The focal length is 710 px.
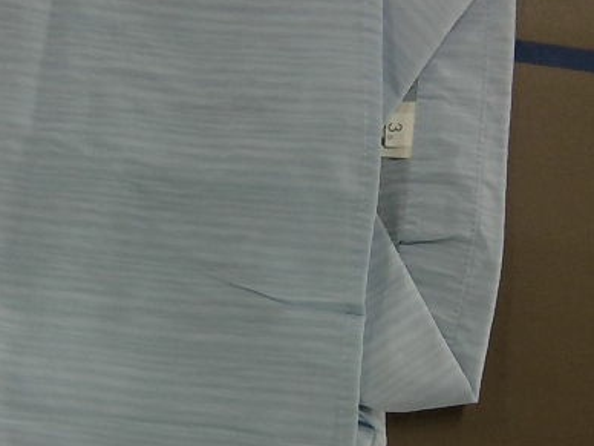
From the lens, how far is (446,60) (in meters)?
0.312

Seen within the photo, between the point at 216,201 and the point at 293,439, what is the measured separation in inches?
4.15

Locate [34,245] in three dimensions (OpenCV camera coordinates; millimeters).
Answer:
(-114, 10, 304)

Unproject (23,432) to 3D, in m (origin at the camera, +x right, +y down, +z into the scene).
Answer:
(-0.115, 0.089, 0.292)

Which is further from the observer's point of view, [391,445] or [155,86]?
[155,86]

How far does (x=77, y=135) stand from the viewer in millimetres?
310

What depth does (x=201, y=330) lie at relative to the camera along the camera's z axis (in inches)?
11.80

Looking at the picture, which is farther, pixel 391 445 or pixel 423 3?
pixel 423 3

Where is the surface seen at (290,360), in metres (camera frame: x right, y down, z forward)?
(-0.003, 0.058, 0.296)

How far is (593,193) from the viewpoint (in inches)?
12.06

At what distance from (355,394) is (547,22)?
18.1 cm

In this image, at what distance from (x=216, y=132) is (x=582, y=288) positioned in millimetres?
169

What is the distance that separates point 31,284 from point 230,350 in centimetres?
9.1

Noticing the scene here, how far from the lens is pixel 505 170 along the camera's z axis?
0.308 m

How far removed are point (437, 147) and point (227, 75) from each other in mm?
96

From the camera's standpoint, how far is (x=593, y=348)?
0.297 metres

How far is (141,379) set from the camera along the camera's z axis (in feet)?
0.971

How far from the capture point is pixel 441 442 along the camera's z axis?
29.3cm

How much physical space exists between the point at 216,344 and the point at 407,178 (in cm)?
10.8

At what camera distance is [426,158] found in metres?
0.307
